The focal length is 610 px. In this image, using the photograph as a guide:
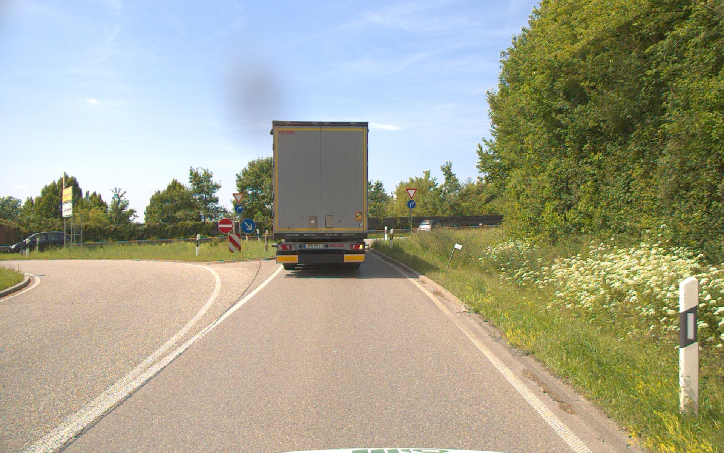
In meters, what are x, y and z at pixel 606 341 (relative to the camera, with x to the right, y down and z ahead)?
(2.97, 1.40, 7.57)

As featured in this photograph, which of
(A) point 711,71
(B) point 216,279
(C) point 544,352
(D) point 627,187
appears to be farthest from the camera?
(B) point 216,279

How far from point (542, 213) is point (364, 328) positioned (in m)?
14.2

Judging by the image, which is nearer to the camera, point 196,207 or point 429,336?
point 429,336

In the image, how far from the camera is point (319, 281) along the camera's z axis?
15426 mm

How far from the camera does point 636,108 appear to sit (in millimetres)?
14198

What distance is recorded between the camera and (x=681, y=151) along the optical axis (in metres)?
11.5

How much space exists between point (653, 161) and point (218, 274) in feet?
39.5

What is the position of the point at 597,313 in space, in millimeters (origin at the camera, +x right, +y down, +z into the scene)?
(3714, 1395, 9844)

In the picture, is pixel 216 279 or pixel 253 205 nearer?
pixel 216 279

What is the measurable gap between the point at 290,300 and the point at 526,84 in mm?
13028

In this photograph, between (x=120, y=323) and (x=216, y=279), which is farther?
(x=216, y=279)

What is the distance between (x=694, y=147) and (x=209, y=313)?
9.02m

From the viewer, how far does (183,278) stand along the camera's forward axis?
55.5ft

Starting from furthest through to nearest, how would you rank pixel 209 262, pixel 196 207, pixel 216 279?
1. pixel 196 207
2. pixel 209 262
3. pixel 216 279

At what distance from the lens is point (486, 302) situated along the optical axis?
10146mm

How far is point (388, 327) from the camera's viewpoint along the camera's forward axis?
9.03 meters

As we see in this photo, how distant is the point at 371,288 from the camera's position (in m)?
14.4

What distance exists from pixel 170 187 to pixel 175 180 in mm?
1172

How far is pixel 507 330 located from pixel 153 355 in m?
4.41

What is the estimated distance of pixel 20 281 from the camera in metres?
15.6

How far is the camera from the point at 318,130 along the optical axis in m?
16.0

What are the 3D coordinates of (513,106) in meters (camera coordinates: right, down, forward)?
(6.26, -4.78, 26.20)
